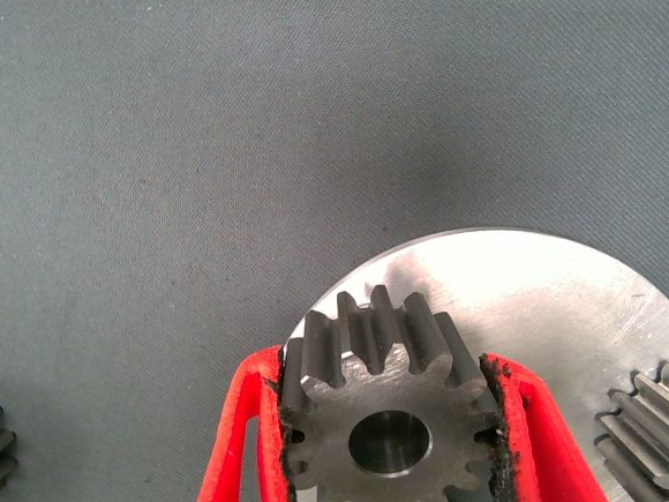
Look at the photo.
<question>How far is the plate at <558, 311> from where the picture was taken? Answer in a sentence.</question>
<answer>It's about 13.4 centimeters away.</answer>
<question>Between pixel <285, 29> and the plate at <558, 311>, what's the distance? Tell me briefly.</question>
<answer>11.4 centimeters</answer>
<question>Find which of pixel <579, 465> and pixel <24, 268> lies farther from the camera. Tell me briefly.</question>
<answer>Farther: pixel <24, 268></answer>
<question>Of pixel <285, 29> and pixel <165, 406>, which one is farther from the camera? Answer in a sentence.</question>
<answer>That would be pixel <165, 406>.</answer>
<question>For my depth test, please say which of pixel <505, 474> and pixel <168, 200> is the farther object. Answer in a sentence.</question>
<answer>Pixel <168, 200> is further.</answer>
